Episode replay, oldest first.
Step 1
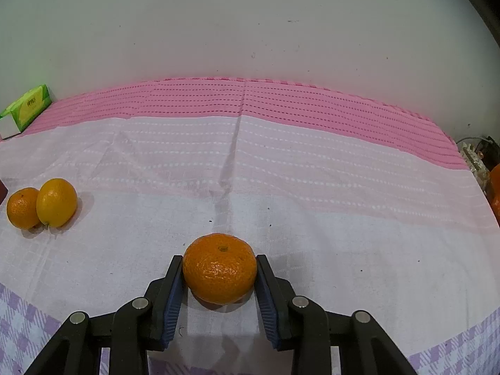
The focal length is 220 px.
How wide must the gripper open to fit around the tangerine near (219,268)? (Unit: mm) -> 37 millimeters
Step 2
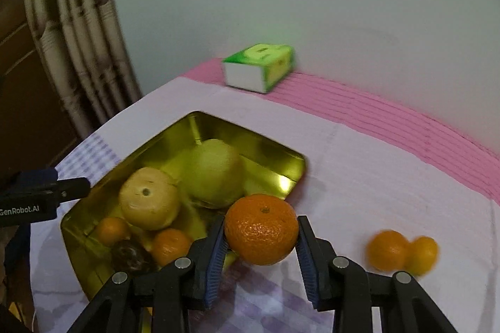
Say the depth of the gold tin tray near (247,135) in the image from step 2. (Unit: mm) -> 242 millimeters
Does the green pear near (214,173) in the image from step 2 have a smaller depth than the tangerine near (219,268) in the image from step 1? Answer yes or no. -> no
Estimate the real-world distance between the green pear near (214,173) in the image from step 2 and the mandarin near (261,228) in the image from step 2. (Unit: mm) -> 108 millimeters
